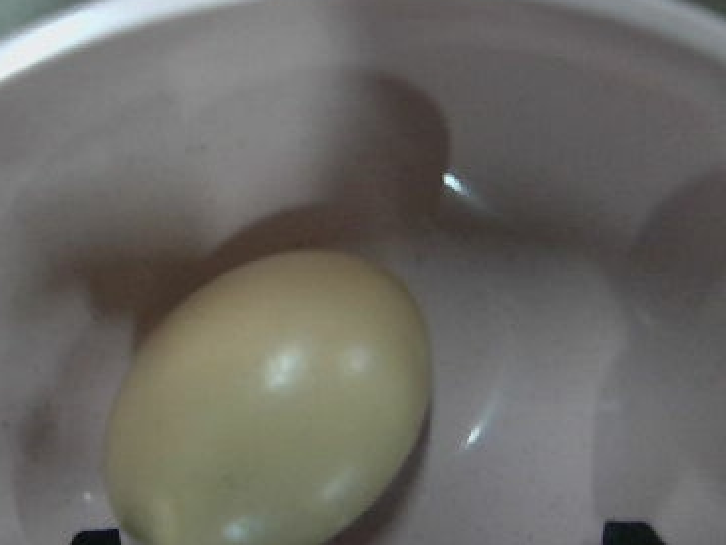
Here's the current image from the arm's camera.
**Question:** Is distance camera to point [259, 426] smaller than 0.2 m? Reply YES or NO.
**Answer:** YES

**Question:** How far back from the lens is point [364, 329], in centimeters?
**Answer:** ~13.4 cm

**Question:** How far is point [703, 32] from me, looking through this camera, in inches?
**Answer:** ~3.2 in

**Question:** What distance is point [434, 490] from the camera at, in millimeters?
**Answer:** ~173 mm

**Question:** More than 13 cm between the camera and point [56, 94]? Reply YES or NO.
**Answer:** NO

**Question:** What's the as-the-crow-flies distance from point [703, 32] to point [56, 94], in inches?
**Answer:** ~2.4 in

